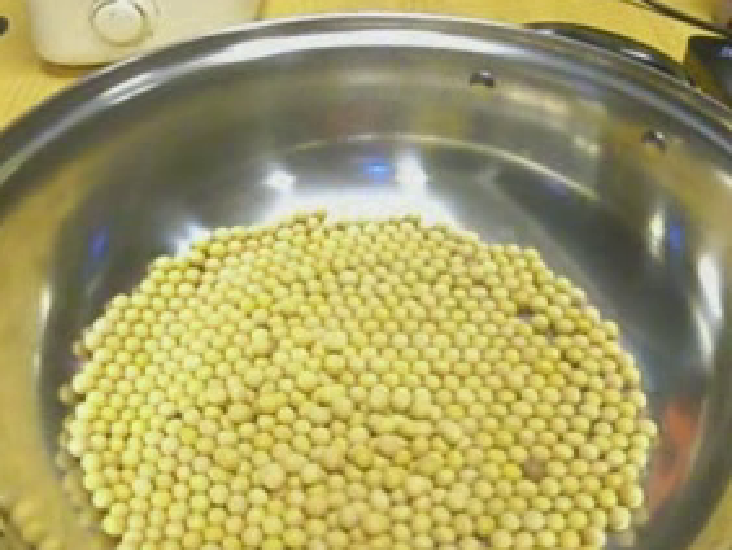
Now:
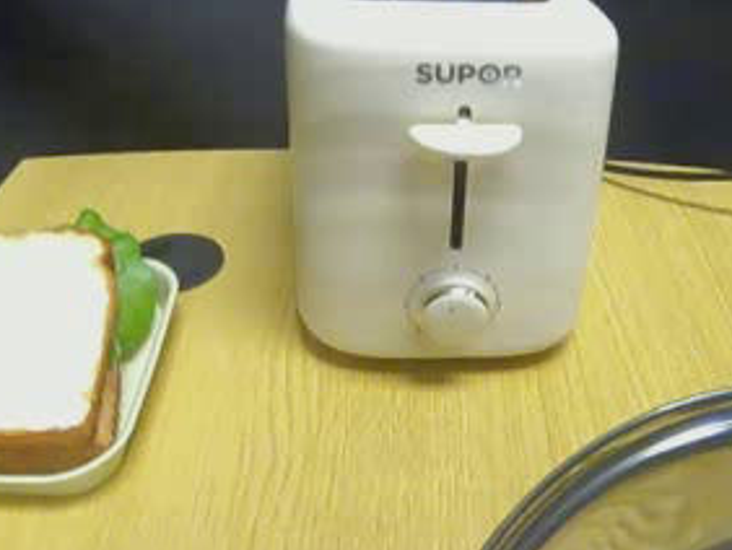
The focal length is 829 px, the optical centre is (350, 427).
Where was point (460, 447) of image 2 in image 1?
hidden
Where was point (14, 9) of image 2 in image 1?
out of view
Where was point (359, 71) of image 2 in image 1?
out of view
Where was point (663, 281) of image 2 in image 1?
hidden
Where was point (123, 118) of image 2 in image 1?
out of view
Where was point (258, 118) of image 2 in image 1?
out of view
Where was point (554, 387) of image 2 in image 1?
hidden
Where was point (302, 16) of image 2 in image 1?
out of view
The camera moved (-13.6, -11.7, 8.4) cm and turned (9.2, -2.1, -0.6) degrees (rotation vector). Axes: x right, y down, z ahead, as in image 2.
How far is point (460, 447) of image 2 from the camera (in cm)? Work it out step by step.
Same point in image 1: hidden, so can't triangulate
Estimated depth ~ 31.1 cm
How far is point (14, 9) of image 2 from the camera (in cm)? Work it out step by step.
Same point in image 1: out of view, so can't triangulate
Estimated depth ~ 47.3 cm
